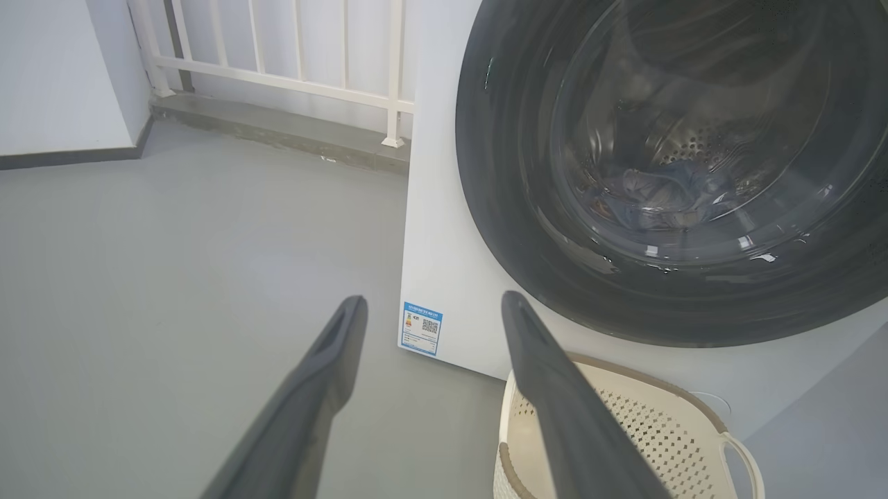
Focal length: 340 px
Is the small blue label sticker's width bigger than 10cm?
Answer:
No
The small blue label sticker and the white railing: which one is nearer to the camera?
Answer:
That's the small blue label sticker.
